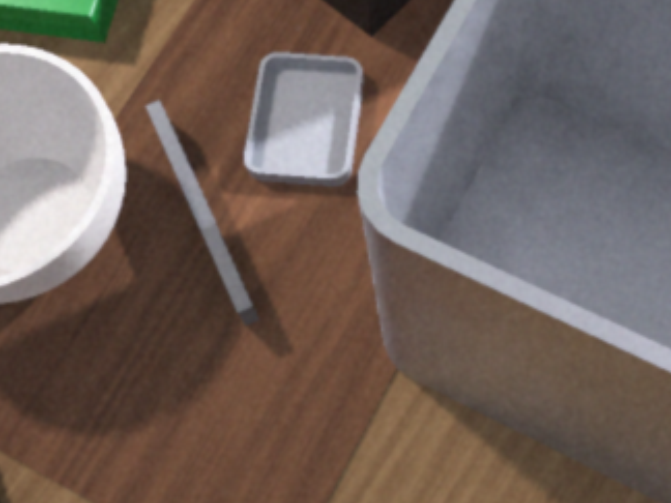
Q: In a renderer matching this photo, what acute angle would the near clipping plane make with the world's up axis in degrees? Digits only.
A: 69
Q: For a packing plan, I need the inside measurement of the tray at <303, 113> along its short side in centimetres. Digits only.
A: 5.5
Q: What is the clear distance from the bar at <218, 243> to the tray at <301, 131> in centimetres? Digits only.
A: 2.9
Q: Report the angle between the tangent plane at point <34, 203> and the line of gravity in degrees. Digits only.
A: 90
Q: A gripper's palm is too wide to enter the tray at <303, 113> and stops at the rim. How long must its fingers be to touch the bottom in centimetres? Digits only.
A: 0.8
